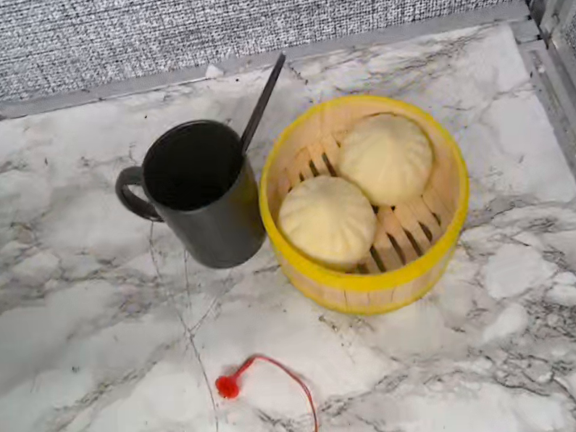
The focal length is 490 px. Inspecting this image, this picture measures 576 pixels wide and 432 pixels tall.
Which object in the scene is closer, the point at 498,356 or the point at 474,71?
the point at 498,356

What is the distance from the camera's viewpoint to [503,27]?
20.52 inches

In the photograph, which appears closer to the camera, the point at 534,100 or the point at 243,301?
the point at 243,301

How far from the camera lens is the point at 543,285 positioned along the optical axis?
1.272 feet

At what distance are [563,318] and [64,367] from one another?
1.350 ft

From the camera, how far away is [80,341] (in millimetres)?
427

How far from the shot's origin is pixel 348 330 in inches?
15.45

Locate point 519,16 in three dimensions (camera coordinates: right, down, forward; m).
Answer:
(0.241, -0.192, 0.504)

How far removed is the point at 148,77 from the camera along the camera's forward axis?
1.810ft

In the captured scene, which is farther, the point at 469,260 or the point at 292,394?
the point at 469,260

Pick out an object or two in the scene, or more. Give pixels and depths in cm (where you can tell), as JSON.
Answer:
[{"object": "black mug", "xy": [202, 195]}, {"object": "yellow steamer basket", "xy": [364, 291], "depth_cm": 35.2}]

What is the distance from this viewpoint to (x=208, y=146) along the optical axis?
1.322 ft

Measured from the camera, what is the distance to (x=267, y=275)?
0.429 metres

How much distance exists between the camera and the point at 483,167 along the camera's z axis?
448 mm

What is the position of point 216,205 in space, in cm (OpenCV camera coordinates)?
(-5.1, -0.7, 35.6)

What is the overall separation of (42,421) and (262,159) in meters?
0.291

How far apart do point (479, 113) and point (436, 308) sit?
7.82 inches

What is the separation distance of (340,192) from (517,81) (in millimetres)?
251
